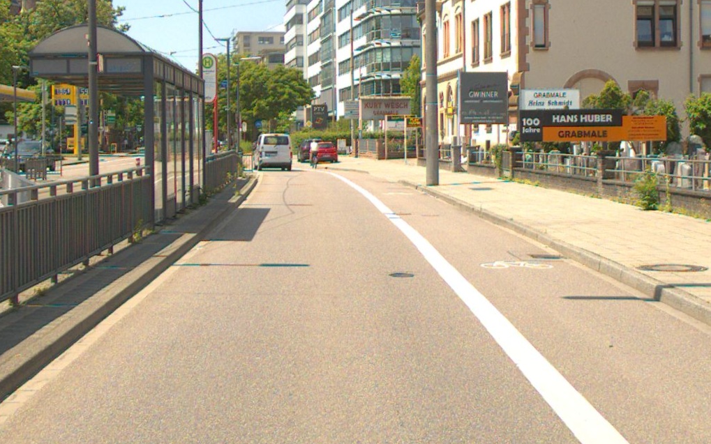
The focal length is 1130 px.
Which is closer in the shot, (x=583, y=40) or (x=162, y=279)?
(x=162, y=279)

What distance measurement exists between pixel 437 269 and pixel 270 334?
4.79m

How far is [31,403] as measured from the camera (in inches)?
258

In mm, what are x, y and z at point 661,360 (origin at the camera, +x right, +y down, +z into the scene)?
(2129, 920, 7915)

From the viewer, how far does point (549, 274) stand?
1284cm

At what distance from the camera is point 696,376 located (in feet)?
24.3

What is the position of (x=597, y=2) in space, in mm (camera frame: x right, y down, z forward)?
(10732, -9255, 49318)

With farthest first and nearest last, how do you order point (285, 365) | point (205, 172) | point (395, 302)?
point (205, 172), point (395, 302), point (285, 365)

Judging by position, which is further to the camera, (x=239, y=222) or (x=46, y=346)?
(x=239, y=222)

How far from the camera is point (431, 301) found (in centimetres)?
1076

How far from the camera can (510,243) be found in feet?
54.5

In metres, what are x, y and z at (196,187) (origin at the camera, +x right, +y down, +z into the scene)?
(-3.25, -0.68, 23.01)

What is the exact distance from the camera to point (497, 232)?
18512 millimetres

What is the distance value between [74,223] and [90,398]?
5.32 meters

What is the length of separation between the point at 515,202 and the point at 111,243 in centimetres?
1244

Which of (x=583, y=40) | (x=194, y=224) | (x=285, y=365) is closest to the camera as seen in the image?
(x=285, y=365)

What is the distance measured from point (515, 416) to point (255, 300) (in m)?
4.77

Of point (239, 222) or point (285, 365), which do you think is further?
point (239, 222)

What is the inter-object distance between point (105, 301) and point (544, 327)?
3822 mm

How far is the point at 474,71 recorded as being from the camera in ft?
162

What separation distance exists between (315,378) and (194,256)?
7639mm

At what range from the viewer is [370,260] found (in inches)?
564

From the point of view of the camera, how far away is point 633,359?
7.96 meters
